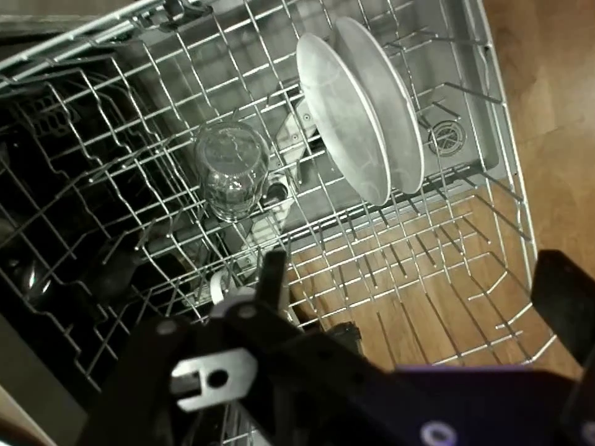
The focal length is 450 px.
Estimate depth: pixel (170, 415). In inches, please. 3.5 inches.
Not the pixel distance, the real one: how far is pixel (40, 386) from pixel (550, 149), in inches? 49.2 inches.
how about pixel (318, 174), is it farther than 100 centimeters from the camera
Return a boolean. False
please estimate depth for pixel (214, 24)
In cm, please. 53.7 centimeters.
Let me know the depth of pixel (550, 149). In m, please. 1.188 meters.
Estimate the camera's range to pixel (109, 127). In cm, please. 55.4 centimeters.
